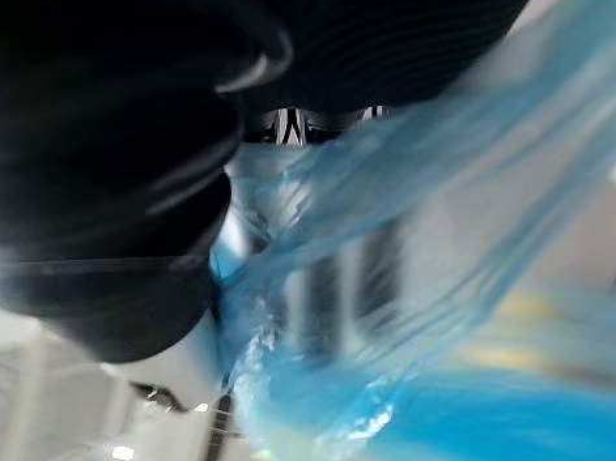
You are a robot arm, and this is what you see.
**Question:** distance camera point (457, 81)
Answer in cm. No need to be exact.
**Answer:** 9

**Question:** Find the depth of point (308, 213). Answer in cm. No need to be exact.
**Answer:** 11

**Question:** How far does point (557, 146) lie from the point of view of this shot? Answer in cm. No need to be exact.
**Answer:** 11

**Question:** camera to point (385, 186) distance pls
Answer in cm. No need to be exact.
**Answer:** 11

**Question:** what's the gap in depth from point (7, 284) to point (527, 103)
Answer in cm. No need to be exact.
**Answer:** 4

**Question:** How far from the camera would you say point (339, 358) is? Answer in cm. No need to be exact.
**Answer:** 12

